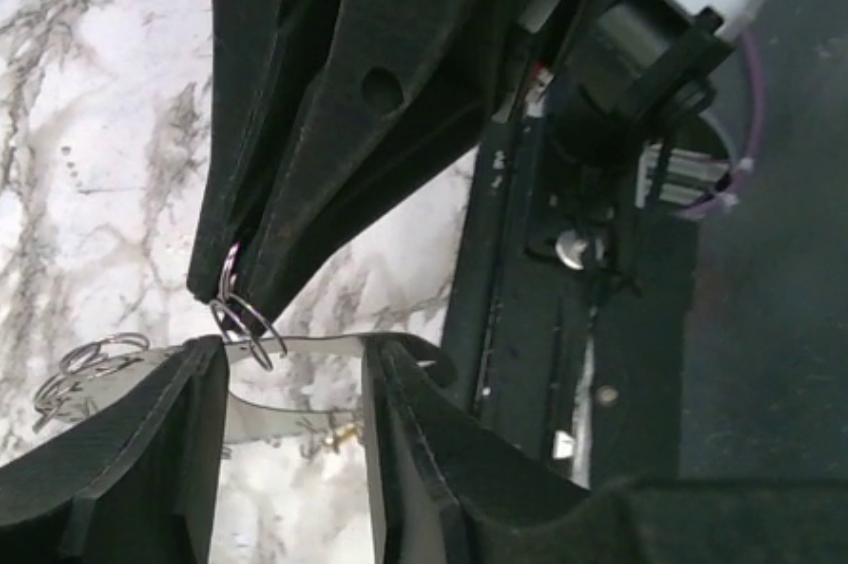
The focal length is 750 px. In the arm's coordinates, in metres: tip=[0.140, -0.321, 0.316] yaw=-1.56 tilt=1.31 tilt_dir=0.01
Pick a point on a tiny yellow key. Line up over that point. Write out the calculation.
Tiny yellow key: at (333, 437)
Where the gripper would land: (300, 522)
Offset right in the picture ≈ 0.020 m
Offset up in the picture ≈ 0.048 m
Picture right, in the arm's axes = (cos(yaw), sin(yaw)) = (cos(-1.56), sin(-1.56)) = (0.011, -1.000)
Picture up, in the arm's axes = (-sin(yaw), cos(yaw)) = (1.000, 0.011)
Move = offset right × picture right + offset up × picture up = 0.020 × (0.011, -1.000) + 0.048 × (1.000, 0.011) = (0.048, -0.019) m
Goal = tip + move = (0.140, -0.321) + (0.048, -0.019) = (0.188, -0.340) m
Length of the move = √(0.048² + (-0.019)²) = 0.052 m
Lined up already (within 0.02 m)? 0.052 ≥ 0.02, so no
